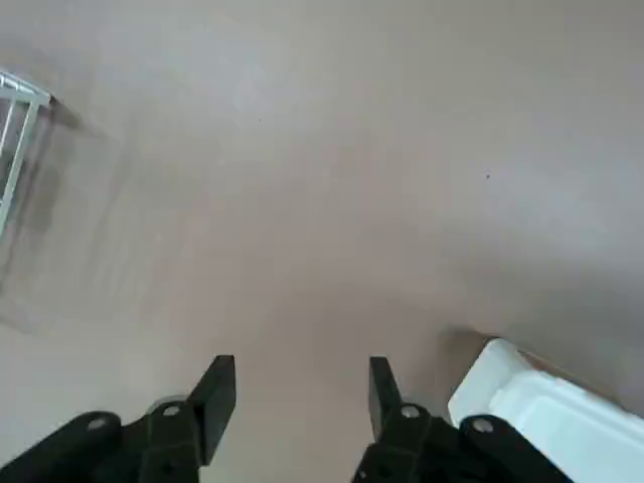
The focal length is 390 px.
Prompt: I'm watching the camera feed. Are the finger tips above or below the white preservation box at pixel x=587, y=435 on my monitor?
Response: above

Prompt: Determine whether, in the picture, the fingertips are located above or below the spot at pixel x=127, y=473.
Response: above

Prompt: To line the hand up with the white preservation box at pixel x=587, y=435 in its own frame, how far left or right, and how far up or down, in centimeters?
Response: right 29cm, down 19cm

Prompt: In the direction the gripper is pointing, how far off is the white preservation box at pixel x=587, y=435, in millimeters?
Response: about 248mm

